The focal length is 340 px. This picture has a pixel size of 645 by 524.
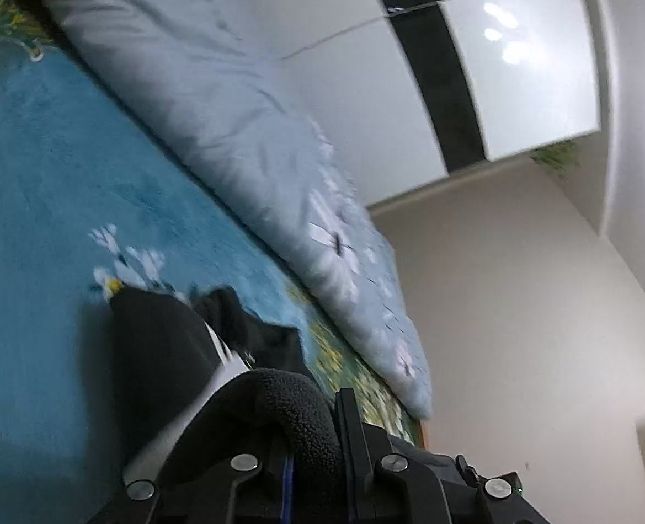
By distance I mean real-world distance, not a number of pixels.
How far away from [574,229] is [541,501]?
7.561ft

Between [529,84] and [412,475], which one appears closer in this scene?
[412,475]

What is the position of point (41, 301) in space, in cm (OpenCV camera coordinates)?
(-18.6, 1.9, 16.4)

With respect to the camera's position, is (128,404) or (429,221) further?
(429,221)

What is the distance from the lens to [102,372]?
0.628ft

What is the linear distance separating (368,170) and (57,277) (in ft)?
6.061

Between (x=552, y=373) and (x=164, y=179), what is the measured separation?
99.30 inches

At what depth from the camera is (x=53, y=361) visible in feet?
0.516

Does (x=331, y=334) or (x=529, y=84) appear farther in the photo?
(x=529, y=84)

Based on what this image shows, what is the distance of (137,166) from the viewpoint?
30.6 cm

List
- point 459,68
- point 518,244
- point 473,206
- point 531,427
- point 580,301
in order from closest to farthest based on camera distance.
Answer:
point 459,68 < point 531,427 < point 580,301 < point 518,244 < point 473,206

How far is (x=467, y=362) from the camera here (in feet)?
7.445

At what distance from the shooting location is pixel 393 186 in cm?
199.5

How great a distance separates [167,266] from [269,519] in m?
0.291

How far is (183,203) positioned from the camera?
1.195 feet

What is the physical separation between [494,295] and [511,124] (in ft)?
4.644

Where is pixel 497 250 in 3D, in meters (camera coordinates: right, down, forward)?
(1.578, -0.144, 2.763)

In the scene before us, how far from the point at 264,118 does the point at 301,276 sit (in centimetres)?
28.2

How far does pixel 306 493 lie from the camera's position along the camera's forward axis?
0.231 ft

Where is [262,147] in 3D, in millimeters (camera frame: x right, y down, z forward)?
(-90, -177, 490)

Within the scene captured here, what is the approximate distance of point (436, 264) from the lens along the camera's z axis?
299.3cm

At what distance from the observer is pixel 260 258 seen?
49.0 centimetres

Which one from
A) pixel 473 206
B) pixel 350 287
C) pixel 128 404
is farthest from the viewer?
pixel 473 206
